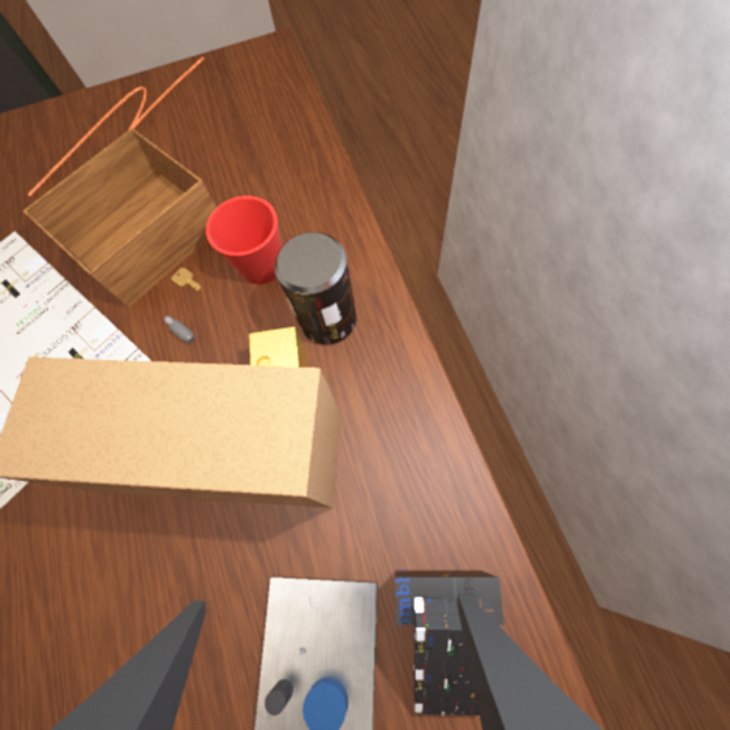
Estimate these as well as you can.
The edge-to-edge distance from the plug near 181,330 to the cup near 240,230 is 8.7 centimeters.
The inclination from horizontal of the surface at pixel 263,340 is 0 deg.
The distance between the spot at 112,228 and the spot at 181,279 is 13.4 centimeters.
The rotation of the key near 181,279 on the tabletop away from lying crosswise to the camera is 36 deg.
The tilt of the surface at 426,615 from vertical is 53 deg.
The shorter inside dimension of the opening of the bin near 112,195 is 12.9 centimeters.
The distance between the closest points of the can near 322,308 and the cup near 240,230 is 4.4 centimeters.
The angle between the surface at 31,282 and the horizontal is 0 deg.
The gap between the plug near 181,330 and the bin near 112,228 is 5.4 centimeters.
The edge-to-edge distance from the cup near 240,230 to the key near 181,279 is 5.0 centimeters.
